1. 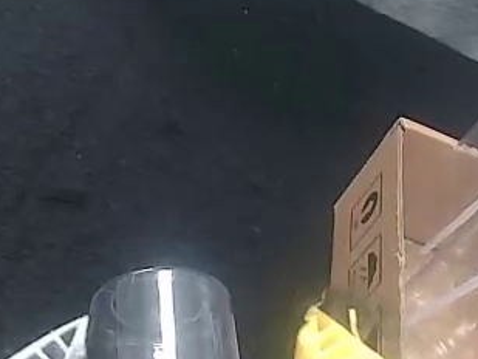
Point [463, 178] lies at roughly 28.6 cm from the camera.
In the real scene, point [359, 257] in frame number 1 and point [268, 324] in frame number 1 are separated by 4.2 cm, point to point.
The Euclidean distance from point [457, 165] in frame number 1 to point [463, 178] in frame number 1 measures 0.6 cm.
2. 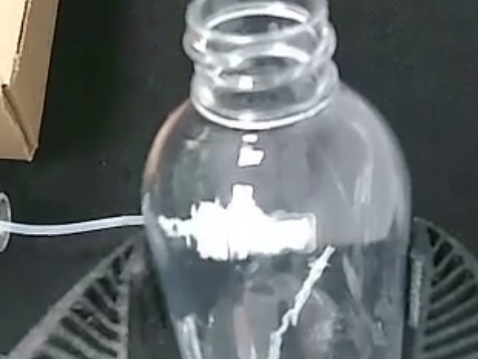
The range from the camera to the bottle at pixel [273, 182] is 10.9 cm.
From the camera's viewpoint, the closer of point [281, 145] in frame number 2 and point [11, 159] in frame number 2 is point [281, 145] in frame number 2.
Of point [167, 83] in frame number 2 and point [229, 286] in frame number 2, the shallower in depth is point [229, 286] in frame number 2.
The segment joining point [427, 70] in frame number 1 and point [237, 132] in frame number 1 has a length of 15.7 cm.
